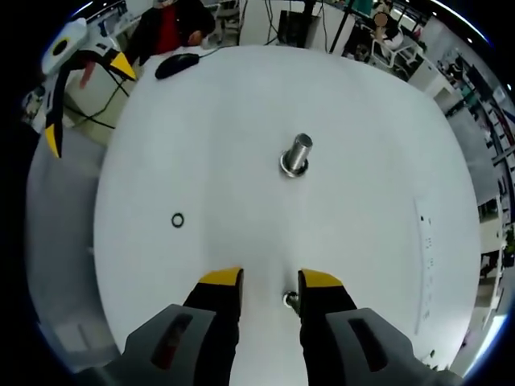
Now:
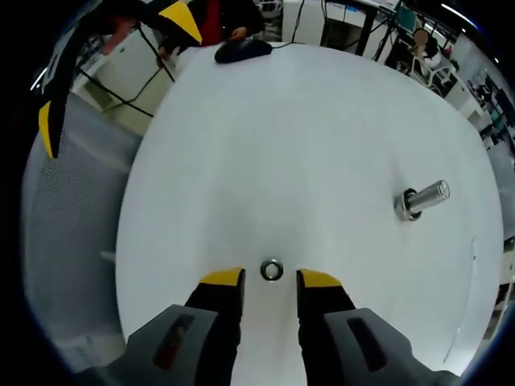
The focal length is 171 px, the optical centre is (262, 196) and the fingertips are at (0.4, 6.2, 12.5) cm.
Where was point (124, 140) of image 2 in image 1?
[94, 150]
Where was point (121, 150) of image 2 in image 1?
[92, 159]
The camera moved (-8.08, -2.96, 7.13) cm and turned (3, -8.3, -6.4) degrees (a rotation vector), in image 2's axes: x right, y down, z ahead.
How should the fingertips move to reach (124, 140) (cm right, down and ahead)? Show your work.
Match in image 1: (94, 150)
Lens distortion: too large to triangulate
Depth by eye: about 17.0 cm
Right of the camera: about -19.3 cm
Down from the camera: about -7.9 cm
Offset = (right, down, depth) - fingertips = (-19.3, -7.9, 17.0) - (0.4, 6.2, 12.5) = (-19.7, -14.1, 4.5) cm
Would closing now pinch that exact spot? no
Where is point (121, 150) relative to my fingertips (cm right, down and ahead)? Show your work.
Match in image 1: (92, 159)
Lens distortion: too large to triangulate
Depth by eye: about 16.8 cm
Right of the camera: about -19.2 cm
Down from the camera: about -6.3 cm
Offset = (right, down, depth) - fingertips = (-19.2, -6.3, 16.8) - (0.4, 6.2, 12.5) = (-19.6, -12.5, 4.3) cm
Would closing now pinch that exact spot? no
